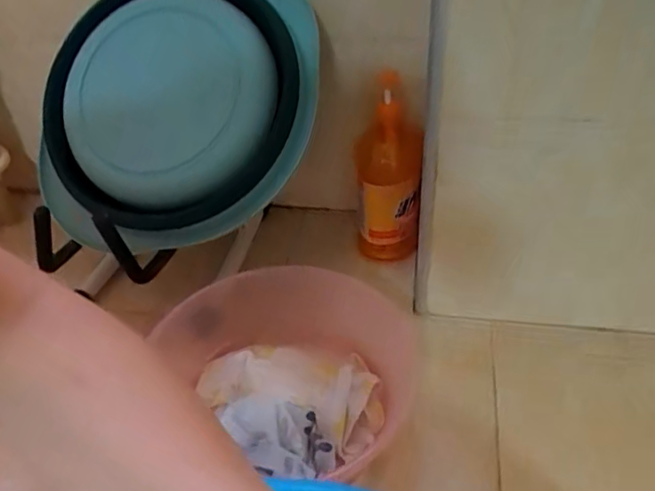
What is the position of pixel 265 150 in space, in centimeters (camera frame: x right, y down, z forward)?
(-7.5, -11.5, 67.0)

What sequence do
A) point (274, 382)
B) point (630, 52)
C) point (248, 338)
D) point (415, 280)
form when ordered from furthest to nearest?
point (415, 280), point (248, 338), point (274, 382), point (630, 52)

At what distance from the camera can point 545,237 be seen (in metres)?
0.697

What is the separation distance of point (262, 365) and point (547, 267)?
394mm

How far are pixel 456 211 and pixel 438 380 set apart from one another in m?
0.206

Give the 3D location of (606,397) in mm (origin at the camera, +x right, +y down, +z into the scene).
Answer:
(322, 175, 638)

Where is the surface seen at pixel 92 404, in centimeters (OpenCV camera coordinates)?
(-10.8, 7.3, 25.4)

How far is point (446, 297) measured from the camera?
80.1 centimetres

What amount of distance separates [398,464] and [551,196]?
349 mm

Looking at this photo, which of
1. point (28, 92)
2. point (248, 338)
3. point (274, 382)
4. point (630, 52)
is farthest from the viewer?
point (28, 92)

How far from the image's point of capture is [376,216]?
2.588 feet

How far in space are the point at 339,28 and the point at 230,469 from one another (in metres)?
0.563

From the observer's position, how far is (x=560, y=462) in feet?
1.908

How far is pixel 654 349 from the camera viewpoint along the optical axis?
67.5cm

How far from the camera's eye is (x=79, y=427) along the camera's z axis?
251mm

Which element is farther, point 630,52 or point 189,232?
point 189,232

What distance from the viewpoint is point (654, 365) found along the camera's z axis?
662mm

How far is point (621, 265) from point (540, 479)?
0.964ft

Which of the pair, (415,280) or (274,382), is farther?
(415,280)

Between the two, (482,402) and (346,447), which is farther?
(482,402)

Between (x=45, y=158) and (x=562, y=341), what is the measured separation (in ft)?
2.281

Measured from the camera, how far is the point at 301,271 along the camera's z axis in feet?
2.203

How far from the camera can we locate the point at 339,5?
0.627 meters
